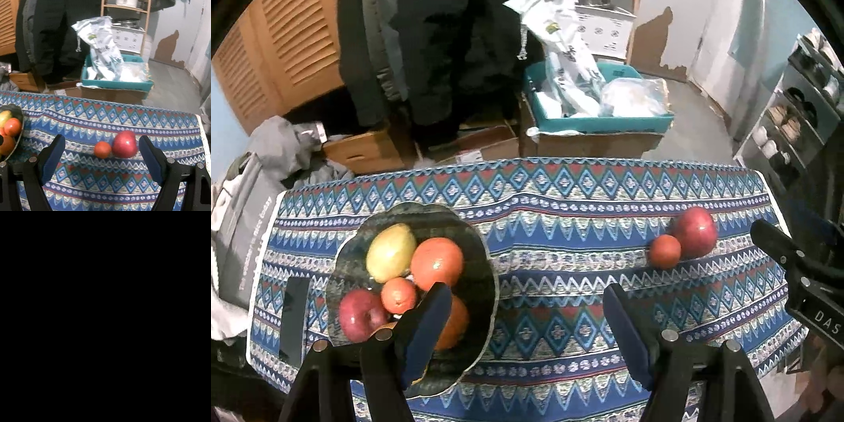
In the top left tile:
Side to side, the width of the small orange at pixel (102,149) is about 4.5 cm.
